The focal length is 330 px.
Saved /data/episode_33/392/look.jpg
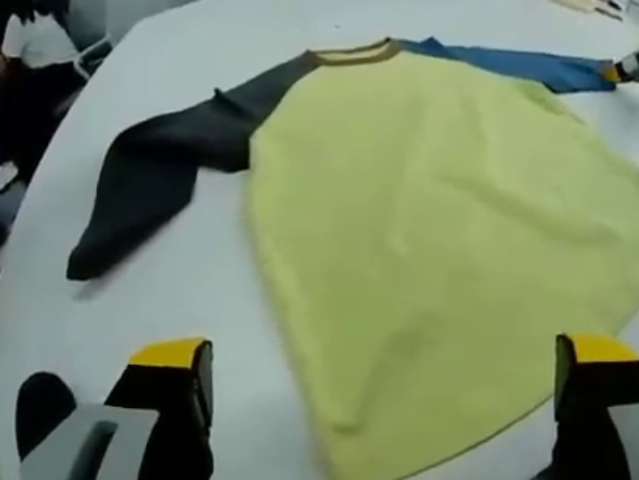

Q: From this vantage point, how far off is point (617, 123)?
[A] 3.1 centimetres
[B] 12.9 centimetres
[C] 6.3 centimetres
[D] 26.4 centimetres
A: [D]
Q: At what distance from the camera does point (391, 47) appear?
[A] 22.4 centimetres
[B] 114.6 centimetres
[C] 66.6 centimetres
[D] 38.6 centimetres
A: [D]
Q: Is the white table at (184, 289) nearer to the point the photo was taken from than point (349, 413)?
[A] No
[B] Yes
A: [A]
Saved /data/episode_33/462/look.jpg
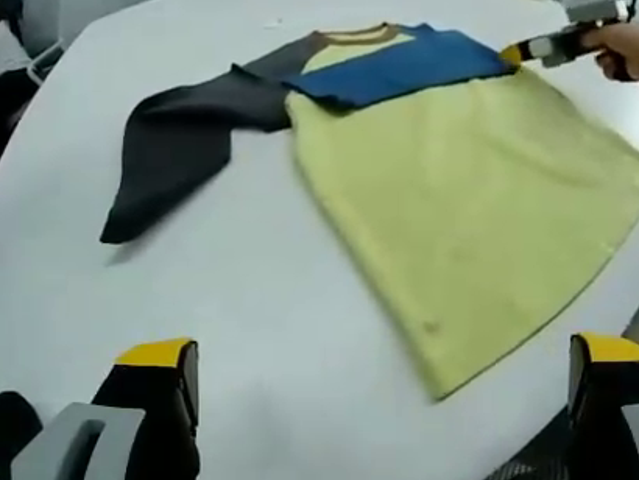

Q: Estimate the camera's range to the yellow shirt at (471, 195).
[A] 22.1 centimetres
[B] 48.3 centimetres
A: [A]
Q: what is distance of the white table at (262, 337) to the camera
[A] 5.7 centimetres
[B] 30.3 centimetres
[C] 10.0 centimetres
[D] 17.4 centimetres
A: [D]
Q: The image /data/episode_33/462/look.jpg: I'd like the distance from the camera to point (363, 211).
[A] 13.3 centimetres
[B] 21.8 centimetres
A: [B]
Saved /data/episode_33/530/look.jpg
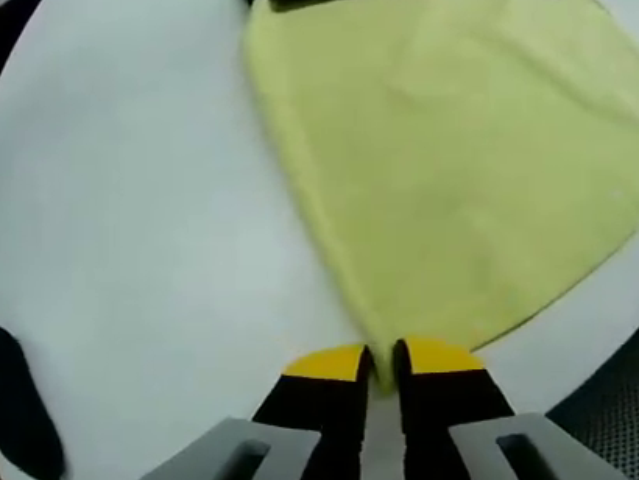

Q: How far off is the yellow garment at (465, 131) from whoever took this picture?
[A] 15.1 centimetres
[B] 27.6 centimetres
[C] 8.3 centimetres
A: [A]
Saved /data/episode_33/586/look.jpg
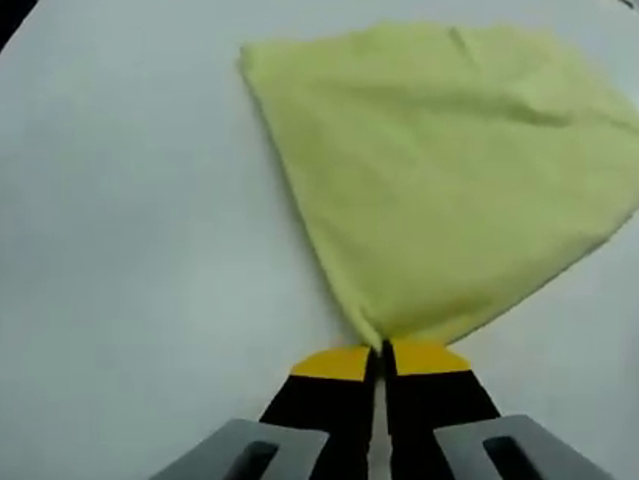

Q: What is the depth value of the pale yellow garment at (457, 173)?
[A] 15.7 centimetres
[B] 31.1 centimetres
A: [A]
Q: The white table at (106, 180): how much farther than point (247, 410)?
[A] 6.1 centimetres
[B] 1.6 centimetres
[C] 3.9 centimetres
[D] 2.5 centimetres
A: [C]
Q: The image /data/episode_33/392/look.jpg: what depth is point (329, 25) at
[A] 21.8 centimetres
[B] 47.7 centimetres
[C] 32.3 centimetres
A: [B]
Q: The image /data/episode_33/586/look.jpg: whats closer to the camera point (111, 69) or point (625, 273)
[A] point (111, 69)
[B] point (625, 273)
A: [B]
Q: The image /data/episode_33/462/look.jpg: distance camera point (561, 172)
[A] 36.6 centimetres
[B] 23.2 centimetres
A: [B]
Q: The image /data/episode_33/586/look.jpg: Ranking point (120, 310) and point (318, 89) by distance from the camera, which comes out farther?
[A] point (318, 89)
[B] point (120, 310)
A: [A]
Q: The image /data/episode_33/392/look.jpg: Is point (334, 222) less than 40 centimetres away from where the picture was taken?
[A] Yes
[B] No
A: [A]
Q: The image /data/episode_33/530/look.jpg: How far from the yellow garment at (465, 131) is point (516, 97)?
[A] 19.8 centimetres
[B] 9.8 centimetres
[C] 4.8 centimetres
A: [C]
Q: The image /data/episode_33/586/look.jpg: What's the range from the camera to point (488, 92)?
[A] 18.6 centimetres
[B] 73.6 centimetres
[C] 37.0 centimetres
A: [A]
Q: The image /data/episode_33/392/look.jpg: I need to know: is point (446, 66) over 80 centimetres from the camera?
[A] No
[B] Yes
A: [A]
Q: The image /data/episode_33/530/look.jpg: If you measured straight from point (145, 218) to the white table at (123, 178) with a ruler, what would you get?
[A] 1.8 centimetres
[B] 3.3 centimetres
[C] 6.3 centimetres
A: [B]
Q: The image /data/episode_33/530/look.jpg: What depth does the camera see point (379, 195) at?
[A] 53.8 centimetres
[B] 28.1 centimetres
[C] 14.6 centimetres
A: [C]
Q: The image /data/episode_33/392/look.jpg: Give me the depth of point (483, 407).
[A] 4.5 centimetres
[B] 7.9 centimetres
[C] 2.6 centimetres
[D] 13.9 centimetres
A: [D]
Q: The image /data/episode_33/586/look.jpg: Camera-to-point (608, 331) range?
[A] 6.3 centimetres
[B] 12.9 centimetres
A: [B]
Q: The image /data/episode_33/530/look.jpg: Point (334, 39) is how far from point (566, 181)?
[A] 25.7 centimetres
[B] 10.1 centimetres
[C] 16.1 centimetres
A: [C]
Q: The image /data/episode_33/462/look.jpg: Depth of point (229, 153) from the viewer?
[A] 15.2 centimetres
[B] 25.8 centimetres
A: [B]
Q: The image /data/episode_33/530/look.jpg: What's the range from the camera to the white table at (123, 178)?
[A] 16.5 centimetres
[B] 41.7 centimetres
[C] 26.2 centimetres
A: [A]
